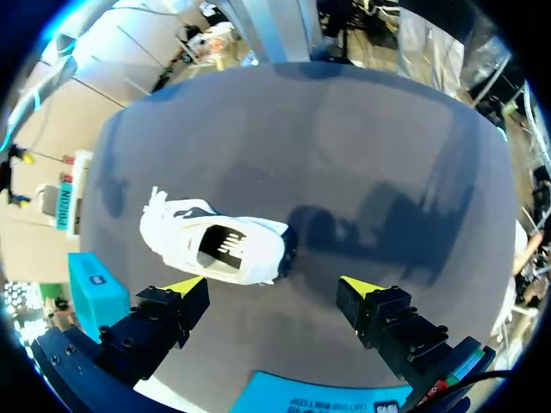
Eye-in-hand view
Q: depth of the spot at pixel x=290, y=191
A: ~27.4 cm
Q: Guess how far the spot at pixel x=325, y=122 is from the lens.
A: ~27.2 cm
Q: I need to know if the spot at pixel x=348, y=222 is closer than 54 cm to the camera.
A: yes
Q: what depth is the spot at pixel x=288, y=276 at
A: ~25.9 cm
Q: From where the camera sits, does the spot at pixel x=281, y=62 lie nearer than the spot at pixel x=412, y=195?
A: no
Q: Quick one: depth of the spot at pixel x=249, y=200?
A: ~29.0 cm
Q: In three-dimensional space, how far apart are the spot at pixel x=281, y=62 and the spot at pixel x=249, y=200?
A: ~32.7 cm
